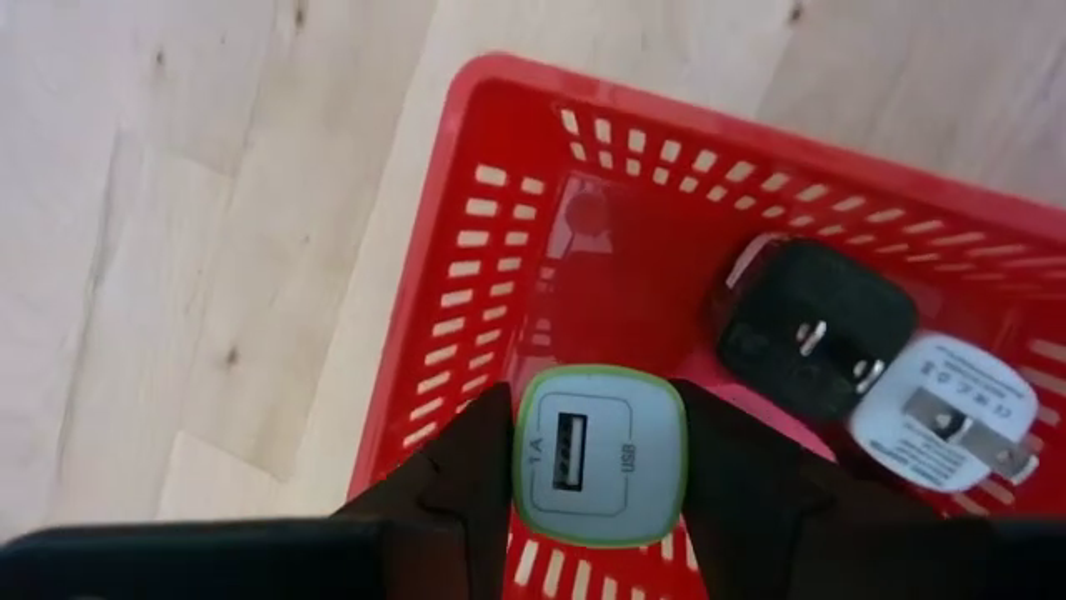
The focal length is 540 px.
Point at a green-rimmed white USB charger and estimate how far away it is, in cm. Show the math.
Pixel: (602, 454)
Opposite edges: (600, 365), (600, 547)
Size in the image = 547 - 365 = 182 px
True size: about 2.9 cm
Distance = focal length * true size / size in the image = 540 * 2.9 / 182 = 8.6 cm
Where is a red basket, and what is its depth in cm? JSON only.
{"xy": [483, 250], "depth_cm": 12.9}
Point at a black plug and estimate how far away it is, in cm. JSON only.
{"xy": [813, 340], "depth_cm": 10.8}
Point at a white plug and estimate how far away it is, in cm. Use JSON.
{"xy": [946, 409], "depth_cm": 10.6}
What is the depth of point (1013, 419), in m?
0.10
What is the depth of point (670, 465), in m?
0.09
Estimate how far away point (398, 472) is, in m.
0.07
